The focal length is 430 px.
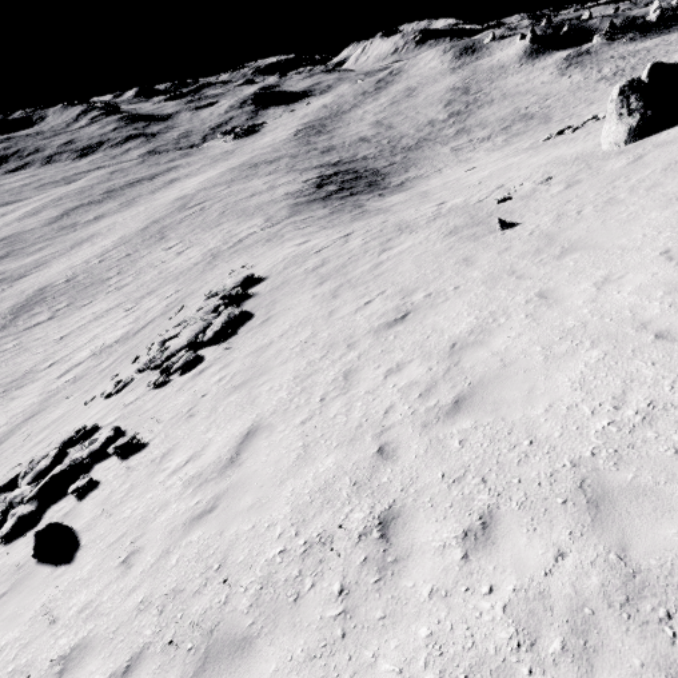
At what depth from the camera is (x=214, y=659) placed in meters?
4.20

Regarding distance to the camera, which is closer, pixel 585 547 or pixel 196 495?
pixel 585 547

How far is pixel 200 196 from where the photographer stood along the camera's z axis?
180 feet

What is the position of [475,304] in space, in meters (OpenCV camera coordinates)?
(3.01, -0.73, 9.20)

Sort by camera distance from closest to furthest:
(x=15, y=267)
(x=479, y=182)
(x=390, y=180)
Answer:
(x=479, y=182)
(x=390, y=180)
(x=15, y=267)

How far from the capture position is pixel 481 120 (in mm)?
64908

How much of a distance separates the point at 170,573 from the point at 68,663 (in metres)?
1.39

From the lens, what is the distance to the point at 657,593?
3030 millimetres

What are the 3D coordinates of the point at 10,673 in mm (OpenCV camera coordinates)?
(-4210, 4309, 5525)

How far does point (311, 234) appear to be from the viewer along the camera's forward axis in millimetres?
26474

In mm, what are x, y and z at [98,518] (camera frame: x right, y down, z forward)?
(-4466, 3370, 8100)

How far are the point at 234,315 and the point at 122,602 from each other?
1091 cm

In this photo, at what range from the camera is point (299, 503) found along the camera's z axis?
5737mm

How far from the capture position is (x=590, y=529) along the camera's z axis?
146 inches

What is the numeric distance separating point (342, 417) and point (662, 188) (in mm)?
10364

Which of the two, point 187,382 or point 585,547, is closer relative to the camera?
point 585,547

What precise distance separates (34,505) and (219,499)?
5.71m

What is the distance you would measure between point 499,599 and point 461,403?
3.08 m

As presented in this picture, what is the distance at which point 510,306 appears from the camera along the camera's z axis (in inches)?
334

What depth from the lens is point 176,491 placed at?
24.9ft

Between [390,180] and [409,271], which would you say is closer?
[409,271]

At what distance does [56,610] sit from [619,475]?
7.68 meters

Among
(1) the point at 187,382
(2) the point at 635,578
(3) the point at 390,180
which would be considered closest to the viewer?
(2) the point at 635,578
